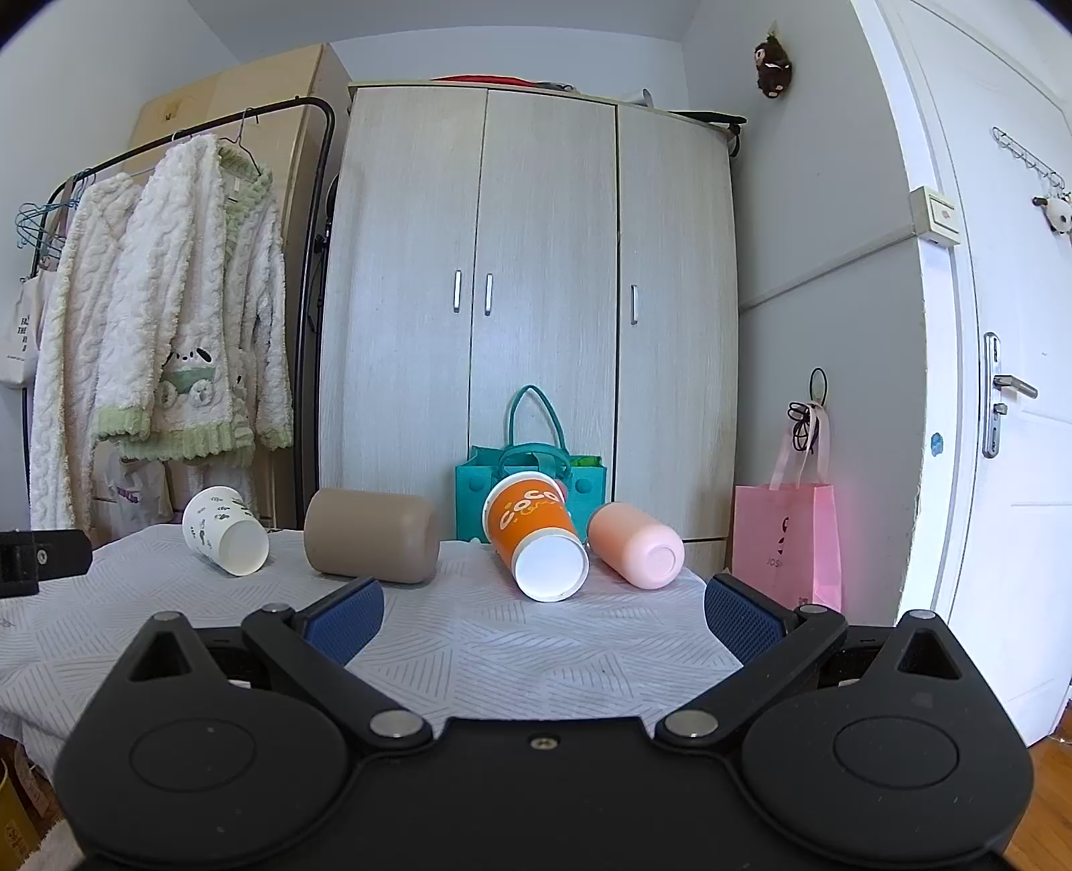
What width must the gripper clear to close on the pink cup at x=642, y=549 in centimeters?
5.6

If I'm looking through this camera, how far away is the pink cup at x=642, y=549 in centimeters?
42.0

Which has the lower depth value, the pink bag or the white leaf-printed cup at x=221, y=527?
white leaf-printed cup

